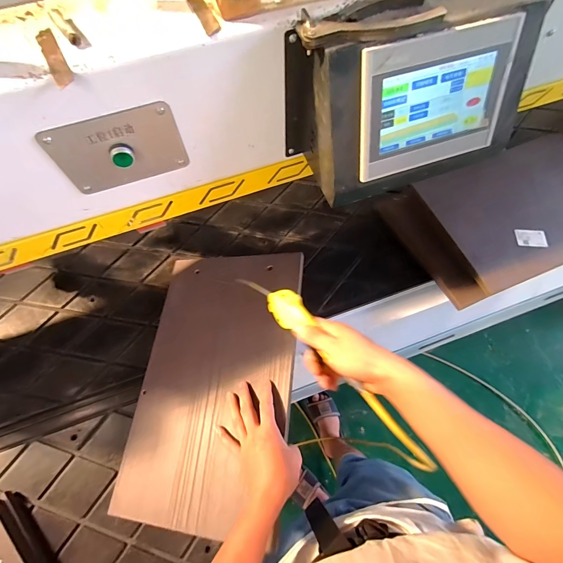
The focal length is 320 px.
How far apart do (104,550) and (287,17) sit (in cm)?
81.6

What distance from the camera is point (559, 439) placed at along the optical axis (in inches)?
55.09

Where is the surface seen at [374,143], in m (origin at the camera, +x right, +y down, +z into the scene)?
(0.119, -0.175, 0.416)

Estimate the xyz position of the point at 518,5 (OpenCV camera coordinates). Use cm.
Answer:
(26.5, -30.9, 37.0)

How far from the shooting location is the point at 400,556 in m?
0.351

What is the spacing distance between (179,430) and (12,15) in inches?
23.67

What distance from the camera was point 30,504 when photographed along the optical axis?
56.5 centimetres

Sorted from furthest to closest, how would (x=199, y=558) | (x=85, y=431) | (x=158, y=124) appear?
(x=85, y=431) > (x=199, y=558) > (x=158, y=124)

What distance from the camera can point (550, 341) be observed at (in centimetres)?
156.8

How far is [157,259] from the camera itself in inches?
30.81

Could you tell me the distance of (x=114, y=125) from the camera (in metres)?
0.381

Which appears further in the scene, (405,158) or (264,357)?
(264,357)

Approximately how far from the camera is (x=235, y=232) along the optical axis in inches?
31.43

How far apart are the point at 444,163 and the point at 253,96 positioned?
28.8 cm

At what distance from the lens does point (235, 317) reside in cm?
64.7

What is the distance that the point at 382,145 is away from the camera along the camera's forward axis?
42.3 centimetres

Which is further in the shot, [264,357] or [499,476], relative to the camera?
[264,357]

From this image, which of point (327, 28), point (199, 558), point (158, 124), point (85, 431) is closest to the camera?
point (327, 28)

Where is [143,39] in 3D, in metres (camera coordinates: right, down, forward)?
(-0.145, -0.254, 0.345)

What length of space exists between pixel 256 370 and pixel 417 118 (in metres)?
0.462

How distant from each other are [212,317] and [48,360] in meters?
0.362

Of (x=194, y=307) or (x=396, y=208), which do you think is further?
(x=396, y=208)

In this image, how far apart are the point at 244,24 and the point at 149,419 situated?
61.2cm
